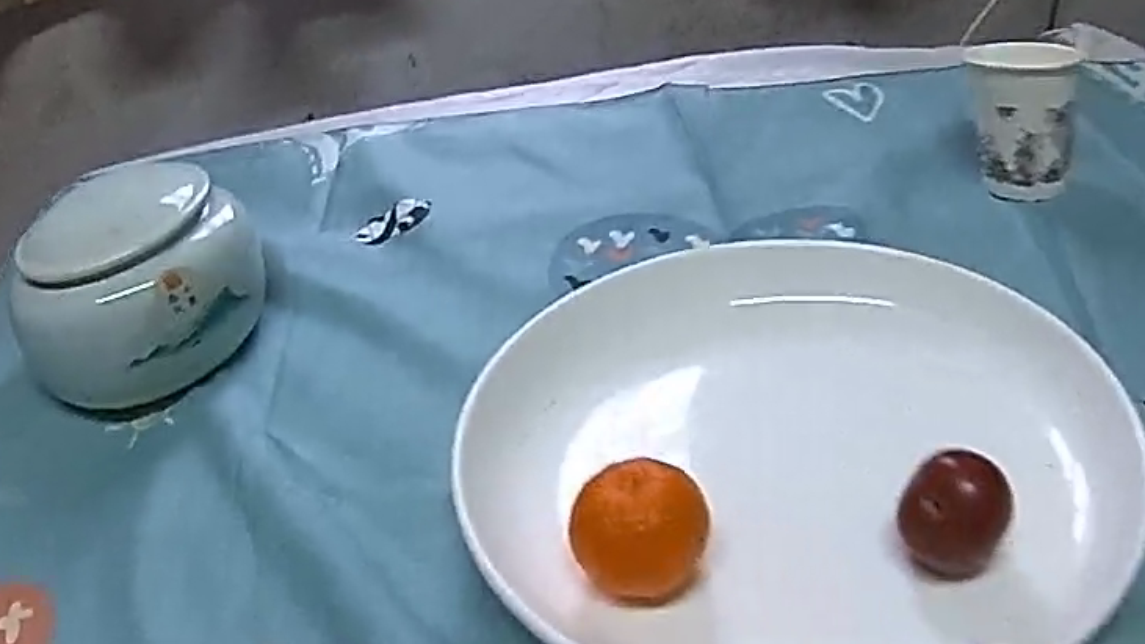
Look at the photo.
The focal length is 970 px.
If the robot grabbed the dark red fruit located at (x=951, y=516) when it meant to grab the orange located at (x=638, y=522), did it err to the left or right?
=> Right
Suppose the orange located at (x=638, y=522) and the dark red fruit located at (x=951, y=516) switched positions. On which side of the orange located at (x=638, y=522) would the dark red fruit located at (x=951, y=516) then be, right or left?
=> Left
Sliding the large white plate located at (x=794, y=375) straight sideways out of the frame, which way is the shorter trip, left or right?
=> Right
